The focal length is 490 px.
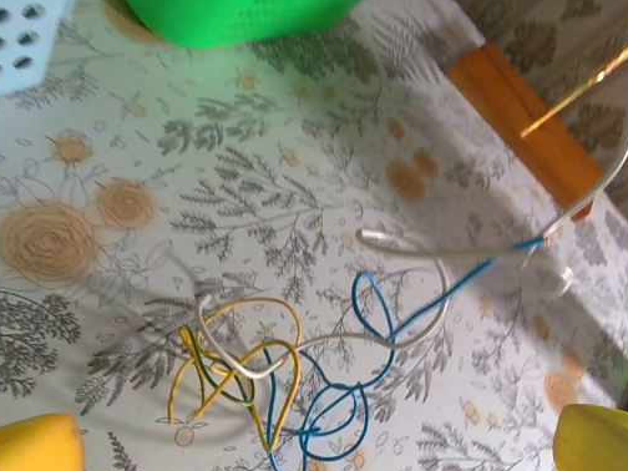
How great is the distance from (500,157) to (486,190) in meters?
0.07

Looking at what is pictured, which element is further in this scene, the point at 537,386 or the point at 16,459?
the point at 537,386

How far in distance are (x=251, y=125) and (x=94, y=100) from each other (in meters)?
0.10

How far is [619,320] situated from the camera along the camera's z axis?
1.550ft

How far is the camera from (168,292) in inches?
9.14

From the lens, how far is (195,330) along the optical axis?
0.751ft

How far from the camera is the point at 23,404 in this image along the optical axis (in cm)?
17.8

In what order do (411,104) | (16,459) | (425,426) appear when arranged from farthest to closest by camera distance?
1. (411,104)
2. (425,426)
3. (16,459)

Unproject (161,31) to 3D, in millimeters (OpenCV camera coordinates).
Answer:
(-94, -126, 303)

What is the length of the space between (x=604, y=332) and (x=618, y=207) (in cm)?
29.8

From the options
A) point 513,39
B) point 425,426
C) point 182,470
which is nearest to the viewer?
point 182,470

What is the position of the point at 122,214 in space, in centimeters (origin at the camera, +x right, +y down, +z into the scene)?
(-9.4, -1.0, 23.9)

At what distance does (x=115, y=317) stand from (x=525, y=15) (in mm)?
671

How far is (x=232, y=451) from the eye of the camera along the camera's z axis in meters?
0.21

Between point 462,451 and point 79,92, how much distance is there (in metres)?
0.30

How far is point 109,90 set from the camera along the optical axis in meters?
0.27

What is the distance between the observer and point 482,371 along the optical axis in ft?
1.07

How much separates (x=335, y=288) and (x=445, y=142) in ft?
0.74

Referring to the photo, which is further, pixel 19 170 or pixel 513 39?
pixel 513 39

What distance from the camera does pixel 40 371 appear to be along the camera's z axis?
186 millimetres

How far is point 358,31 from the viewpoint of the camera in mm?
463

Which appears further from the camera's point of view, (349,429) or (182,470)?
(349,429)

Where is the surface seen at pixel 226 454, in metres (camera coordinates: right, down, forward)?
(-0.039, 0.097, 0.209)
